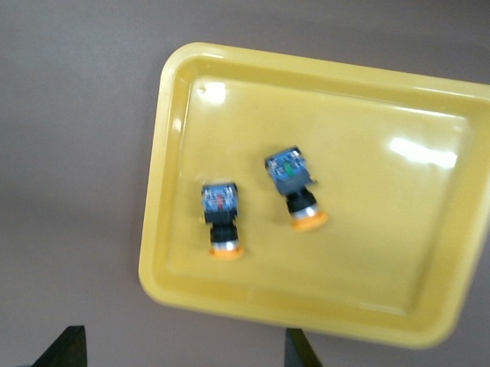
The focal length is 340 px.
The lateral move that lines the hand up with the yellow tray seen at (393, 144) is 198 mm right.
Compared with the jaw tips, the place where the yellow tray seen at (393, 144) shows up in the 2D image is higher.
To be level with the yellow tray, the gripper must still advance 190 mm.
